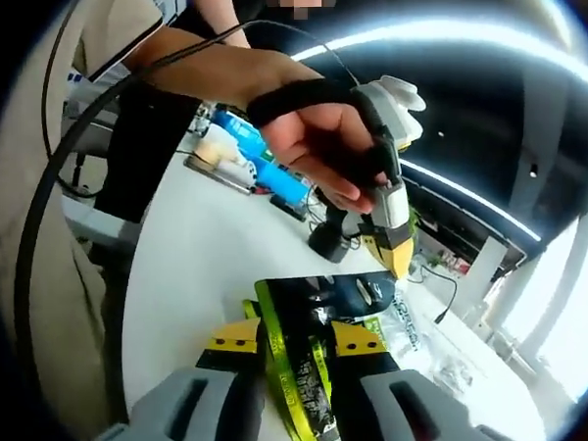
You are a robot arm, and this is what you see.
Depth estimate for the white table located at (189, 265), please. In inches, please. About 6.0 inches from the camera.
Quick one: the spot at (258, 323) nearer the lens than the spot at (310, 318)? yes
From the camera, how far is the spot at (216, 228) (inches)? Close to 9.3 inches.
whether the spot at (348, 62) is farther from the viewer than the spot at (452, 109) yes
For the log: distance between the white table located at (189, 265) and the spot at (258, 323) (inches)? I get 3.5 inches.
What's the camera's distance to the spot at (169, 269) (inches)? 5.2 inches or so.
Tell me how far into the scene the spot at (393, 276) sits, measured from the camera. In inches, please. I'd estimate 6.8 inches.
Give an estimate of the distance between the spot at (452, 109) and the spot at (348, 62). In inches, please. 65.4 inches or so.
